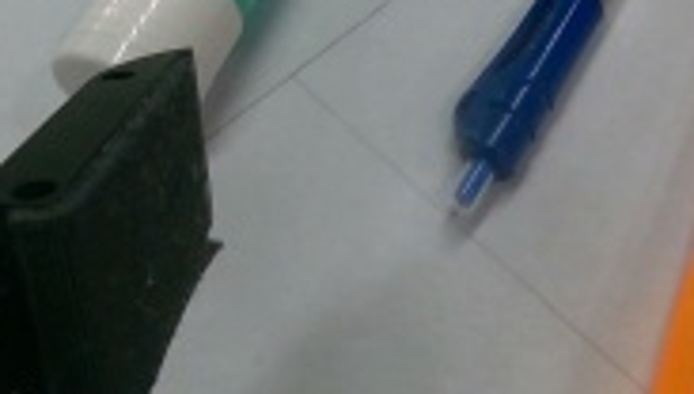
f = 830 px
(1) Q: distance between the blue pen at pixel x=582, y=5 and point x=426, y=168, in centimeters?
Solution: 4.6 centimeters
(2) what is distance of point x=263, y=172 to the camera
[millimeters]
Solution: 159 millimeters
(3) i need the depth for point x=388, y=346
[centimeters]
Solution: 14.2 centimeters
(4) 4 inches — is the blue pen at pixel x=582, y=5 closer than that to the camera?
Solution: No
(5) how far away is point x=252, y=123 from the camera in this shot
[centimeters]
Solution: 16.4 centimeters
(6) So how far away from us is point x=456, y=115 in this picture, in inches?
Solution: 6.1 inches
